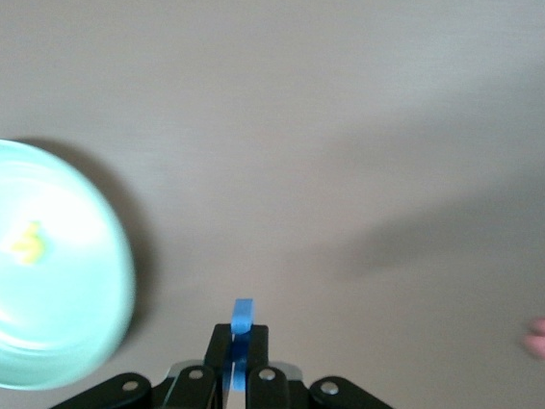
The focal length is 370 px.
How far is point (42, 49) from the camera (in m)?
0.279
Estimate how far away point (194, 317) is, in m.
0.304
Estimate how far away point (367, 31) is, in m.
0.257
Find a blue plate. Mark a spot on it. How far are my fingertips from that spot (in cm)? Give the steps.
Where the fingertips would meet: pixel (240, 357), depth ~ 16.4 cm
Blue plate: pixel (43, 274), depth ~ 30.3 cm
Forward = object depth - fingertip depth = 30.3 - 16.4 = 13.9 cm
Right of the fingertips ~ -17.0 cm
Down from the fingertips ~ -1.5 cm
Distance = sqrt(forward**2 + right**2 + down**2) = sqrt(13.9**2 + (-17.0)**2 + (-1.5)**2) = 22.0 cm
